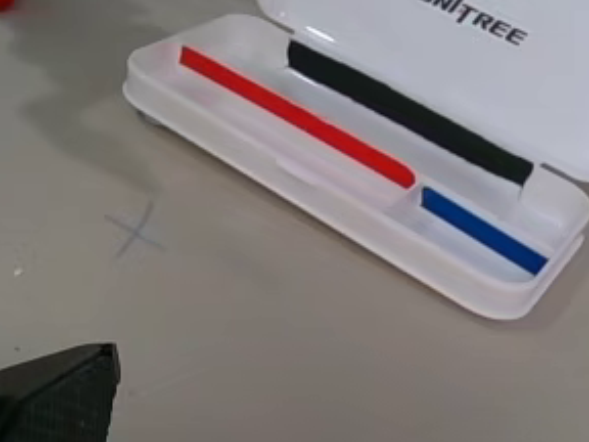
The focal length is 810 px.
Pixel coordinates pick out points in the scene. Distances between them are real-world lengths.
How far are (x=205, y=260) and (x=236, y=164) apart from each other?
0.165 ft

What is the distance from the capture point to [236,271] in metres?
0.294

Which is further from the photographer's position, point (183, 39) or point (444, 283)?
point (183, 39)

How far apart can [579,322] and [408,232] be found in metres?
0.074

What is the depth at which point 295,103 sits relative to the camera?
0.353 metres

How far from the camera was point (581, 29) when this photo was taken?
0.318m

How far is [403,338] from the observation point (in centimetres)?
27.5

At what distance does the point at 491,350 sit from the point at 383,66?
0.139 metres

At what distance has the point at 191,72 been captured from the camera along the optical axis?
14.22 inches

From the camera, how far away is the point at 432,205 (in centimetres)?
31.7

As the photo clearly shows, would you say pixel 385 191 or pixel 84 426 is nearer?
pixel 84 426

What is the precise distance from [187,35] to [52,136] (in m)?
0.074

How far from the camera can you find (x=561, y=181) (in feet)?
1.096

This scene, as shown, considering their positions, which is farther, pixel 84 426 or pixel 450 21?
pixel 450 21

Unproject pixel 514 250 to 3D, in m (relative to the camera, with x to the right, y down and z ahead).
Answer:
(0.084, 0.011, 0.303)

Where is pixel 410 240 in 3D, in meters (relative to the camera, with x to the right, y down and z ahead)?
(0.041, 0.007, 0.286)

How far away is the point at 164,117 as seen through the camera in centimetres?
34.4

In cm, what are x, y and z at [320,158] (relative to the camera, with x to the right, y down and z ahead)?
(1.1, -2.5, 33.1)

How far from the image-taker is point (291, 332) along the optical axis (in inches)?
10.71

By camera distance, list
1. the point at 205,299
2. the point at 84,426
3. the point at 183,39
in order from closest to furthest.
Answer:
the point at 84,426 < the point at 205,299 < the point at 183,39

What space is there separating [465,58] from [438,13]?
2.2 cm

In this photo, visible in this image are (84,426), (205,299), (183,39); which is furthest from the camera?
(183,39)

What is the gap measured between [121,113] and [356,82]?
104mm
